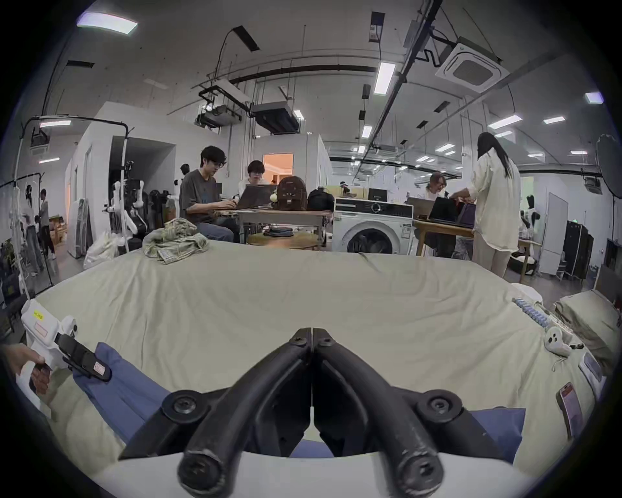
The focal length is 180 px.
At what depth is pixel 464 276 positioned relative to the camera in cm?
61.3

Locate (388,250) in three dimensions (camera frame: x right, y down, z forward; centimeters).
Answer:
(59.4, 0.8, 132.4)

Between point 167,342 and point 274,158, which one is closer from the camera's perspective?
point 167,342

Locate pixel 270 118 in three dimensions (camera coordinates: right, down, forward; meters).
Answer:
(-1.159, -3.780, 4.412)

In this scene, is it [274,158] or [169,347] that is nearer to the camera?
[169,347]

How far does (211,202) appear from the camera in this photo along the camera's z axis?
1.601 metres

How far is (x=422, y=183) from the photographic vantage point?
652.5cm

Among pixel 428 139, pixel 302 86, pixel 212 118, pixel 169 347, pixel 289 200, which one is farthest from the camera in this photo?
pixel 428 139

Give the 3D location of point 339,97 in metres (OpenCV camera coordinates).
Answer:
(1.076, -5.683, 5.314)

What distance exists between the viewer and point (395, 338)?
323mm

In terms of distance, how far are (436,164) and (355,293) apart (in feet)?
29.020

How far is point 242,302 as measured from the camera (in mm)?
433

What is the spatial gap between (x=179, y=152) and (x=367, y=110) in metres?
6.662

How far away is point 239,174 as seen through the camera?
5.430 meters

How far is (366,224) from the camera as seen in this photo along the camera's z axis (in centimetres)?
125.9

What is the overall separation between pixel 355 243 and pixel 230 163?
5687mm

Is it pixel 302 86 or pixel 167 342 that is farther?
pixel 302 86

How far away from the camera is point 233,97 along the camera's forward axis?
3431 mm

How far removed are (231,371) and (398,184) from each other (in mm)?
8205

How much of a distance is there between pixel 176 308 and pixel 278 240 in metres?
1.412

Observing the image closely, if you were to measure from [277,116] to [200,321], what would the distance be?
5.662 metres

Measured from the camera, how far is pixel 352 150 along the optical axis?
22.740 feet

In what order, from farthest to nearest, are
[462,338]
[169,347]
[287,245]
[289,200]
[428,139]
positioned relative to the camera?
1. [428,139]
2. [287,245]
3. [289,200]
4. [462,338]
5. [169,347]
